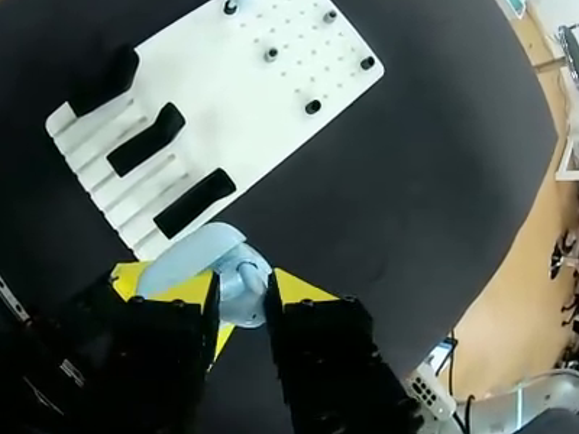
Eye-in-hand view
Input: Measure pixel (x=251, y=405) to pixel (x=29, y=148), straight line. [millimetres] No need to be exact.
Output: Estimated: 342 mm.
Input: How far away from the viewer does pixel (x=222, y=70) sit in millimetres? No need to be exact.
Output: Estimated at 234 mm.
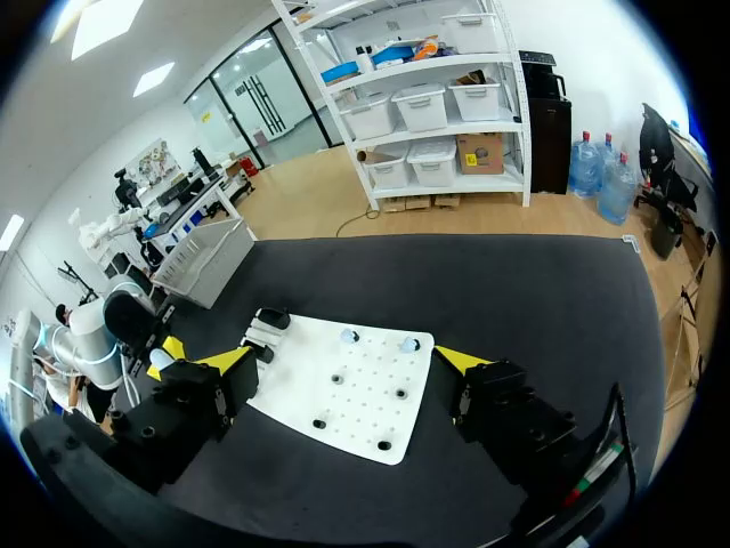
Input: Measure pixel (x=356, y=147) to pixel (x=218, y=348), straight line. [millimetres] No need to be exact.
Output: Estimated: 1457 mm.
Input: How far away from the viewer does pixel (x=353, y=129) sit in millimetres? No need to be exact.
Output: Estimated at 1357 mm.
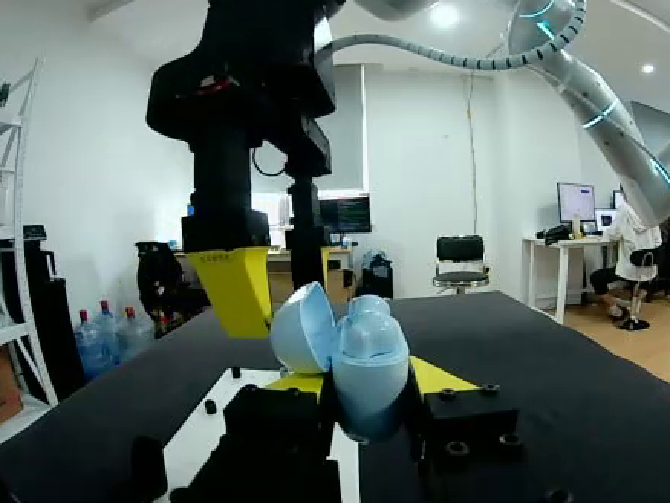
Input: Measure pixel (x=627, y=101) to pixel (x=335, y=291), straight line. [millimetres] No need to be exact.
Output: Estimated: 4082 mm.
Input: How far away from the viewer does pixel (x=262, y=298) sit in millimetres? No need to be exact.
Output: Estimated at 115 mm.
